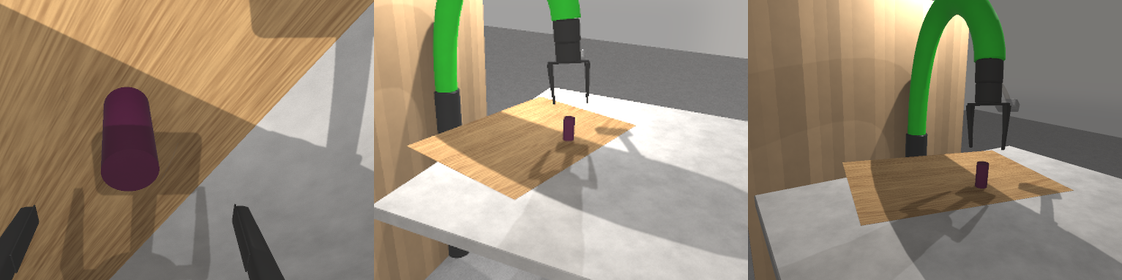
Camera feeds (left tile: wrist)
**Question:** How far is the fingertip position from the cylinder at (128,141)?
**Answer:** I estimate 4.1 cm.

